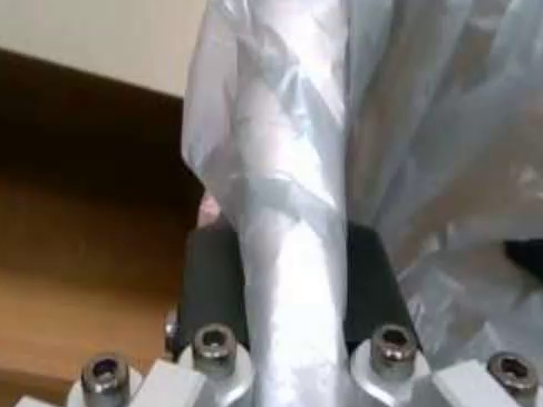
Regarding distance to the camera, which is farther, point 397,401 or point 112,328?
point 112,328

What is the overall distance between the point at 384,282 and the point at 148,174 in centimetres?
54.3

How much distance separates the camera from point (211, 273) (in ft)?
0.390

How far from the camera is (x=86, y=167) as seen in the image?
1.973 feet

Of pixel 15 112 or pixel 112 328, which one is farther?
pixel 15 112

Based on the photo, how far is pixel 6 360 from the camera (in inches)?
16.38

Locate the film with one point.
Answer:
[294, 250]

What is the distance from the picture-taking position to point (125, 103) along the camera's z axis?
25.38 inches

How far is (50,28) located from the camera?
292 millimetres

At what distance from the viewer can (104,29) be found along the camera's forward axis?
29.8cm

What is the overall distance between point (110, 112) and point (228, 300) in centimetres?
57.0

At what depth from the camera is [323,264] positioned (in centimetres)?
10.7

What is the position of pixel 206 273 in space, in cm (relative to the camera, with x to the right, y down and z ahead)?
(-1.4, 1.2, 11.9)

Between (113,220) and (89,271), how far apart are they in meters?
0.068

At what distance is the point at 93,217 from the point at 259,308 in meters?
0.485

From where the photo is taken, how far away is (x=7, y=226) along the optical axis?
504 millimetres

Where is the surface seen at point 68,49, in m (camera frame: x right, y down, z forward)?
(-0.115, -0.066, 0.299)

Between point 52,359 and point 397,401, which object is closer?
point 397,401
